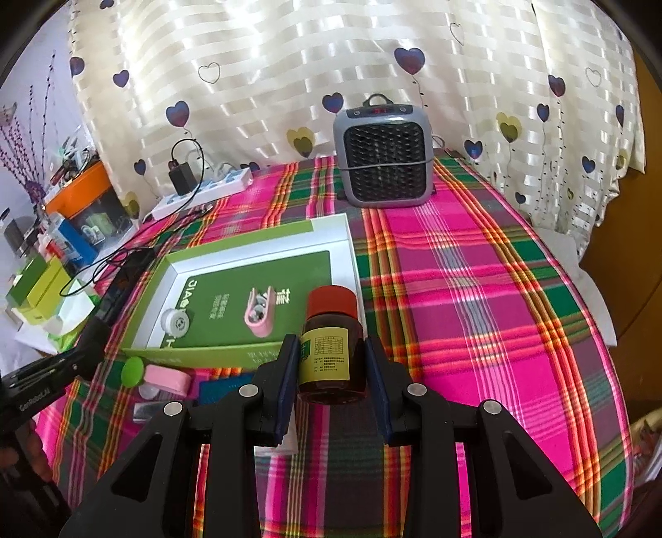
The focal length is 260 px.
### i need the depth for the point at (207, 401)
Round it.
Estimated at 16 cm.

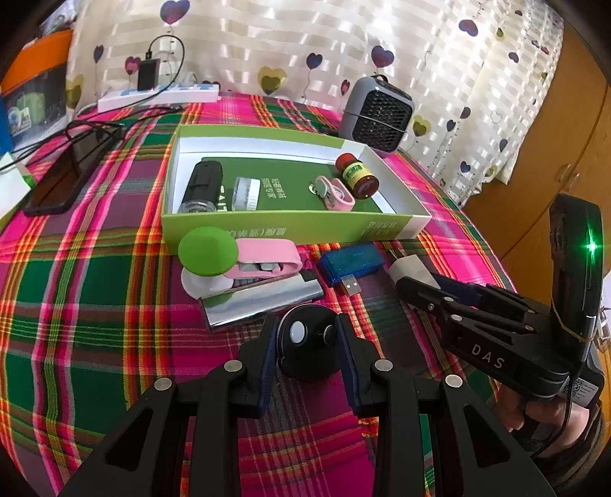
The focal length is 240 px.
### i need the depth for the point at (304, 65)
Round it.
Estimated at 41 cm.

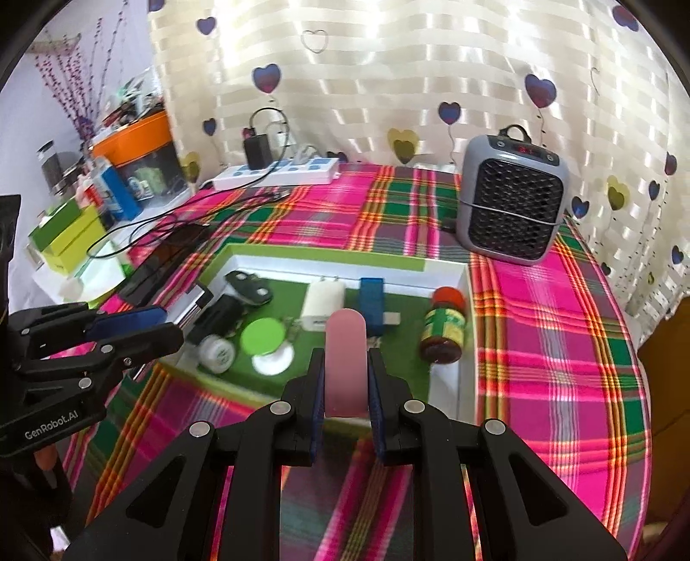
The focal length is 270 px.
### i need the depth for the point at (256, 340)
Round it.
Estimated at 18 cm.

